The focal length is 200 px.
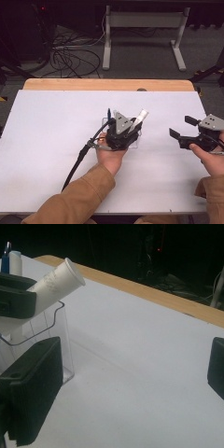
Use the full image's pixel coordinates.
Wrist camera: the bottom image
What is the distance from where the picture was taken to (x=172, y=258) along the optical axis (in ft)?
6.618

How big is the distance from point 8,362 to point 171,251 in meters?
2.110

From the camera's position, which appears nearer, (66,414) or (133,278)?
(66,414)

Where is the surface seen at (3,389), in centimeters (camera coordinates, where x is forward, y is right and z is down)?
(6.5, -3.5, 1.7)

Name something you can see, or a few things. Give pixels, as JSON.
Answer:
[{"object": "clear holder", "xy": [27, 336]}]

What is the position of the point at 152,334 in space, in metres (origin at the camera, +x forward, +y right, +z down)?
(0.327, 0.066, -0.002)

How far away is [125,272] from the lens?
170.1 cm

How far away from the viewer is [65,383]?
246 millimetres

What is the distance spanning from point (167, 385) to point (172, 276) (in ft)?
6.704

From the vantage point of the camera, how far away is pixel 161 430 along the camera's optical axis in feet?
0.661

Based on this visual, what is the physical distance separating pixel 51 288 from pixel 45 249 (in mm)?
1234

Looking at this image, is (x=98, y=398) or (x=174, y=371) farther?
(x=174, y=371)

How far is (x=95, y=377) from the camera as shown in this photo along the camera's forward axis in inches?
10.02

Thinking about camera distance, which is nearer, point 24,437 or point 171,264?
point 24,437

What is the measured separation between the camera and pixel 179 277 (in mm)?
2014

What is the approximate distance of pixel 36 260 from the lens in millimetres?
663

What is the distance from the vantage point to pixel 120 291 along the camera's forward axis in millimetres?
448

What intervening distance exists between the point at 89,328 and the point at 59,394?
13.2cm
